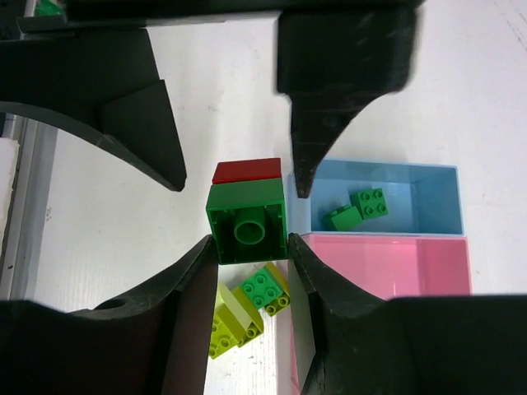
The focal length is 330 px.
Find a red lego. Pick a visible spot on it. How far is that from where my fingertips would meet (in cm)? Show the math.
Where the fingertips would meet: pixel (253, 242), depth: about 14.9 cm
Red lego: pixel (255, 169), depth: about 15.7 cm
Ahead = object depth - fingertip depth = 15.7 - 14.9 = 0.8 cm
Right of the fingertips: about 0.1 cm
Down from the fingertips: about -3.4 cm
Total distance = sqrt(ahead^2 + right^2 + down^2) = sqrt(0.8^2 + 0.1^2 + (-3.4)^2) = 3.5 cm
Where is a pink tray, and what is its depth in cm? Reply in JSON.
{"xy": [390, 267], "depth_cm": 37.6}
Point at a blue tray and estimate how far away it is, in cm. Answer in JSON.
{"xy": [422, 192], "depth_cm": 38.5}
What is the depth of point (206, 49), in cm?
39.0
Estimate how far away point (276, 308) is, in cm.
33.0
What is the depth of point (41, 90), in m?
0.092
